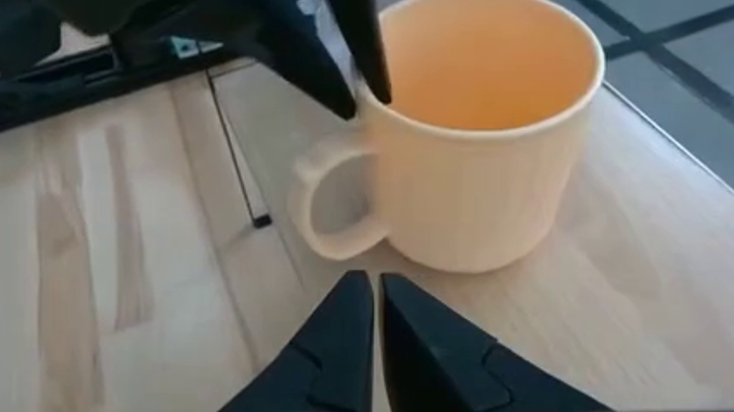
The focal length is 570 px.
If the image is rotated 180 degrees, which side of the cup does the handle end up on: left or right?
right

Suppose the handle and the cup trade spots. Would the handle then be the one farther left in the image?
no

